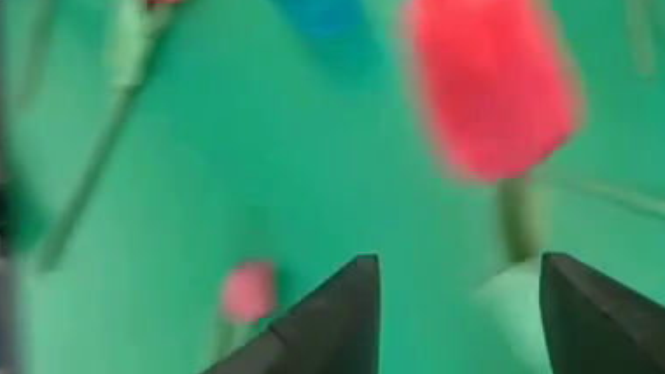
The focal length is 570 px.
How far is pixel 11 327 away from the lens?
21.82 inches

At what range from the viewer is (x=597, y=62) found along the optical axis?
0.415 meters

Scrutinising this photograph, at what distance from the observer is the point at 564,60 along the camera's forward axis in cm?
42.7

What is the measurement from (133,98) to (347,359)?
580mm

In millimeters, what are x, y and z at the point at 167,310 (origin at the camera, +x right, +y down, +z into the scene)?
(-134, 101, 491)

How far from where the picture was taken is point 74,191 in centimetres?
58.5

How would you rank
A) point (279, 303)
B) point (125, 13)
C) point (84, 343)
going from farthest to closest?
point (125, 13) > point (84, 343) > point (279, 303)

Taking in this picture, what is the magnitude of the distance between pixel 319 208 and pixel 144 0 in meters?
0.338

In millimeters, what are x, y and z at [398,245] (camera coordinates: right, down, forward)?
(51, 44, 429)

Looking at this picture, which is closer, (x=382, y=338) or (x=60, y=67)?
(x=382, y=338)

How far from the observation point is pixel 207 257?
0.494m

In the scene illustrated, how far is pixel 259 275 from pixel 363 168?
0.117 m

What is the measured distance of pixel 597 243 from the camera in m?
0.369

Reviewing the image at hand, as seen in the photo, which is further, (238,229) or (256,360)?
(238,229)

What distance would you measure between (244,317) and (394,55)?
0.251 meters

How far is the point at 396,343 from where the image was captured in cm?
40.3

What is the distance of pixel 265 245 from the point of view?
18.73 inches

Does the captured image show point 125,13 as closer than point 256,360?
No

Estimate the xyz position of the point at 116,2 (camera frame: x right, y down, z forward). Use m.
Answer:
(-0.238, -0.207, 0.669)

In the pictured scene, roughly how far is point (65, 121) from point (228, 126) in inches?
7.90

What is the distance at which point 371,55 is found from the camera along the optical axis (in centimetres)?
50.4

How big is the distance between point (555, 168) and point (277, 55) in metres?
0.282

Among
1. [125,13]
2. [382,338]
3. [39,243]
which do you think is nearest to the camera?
[382,338]
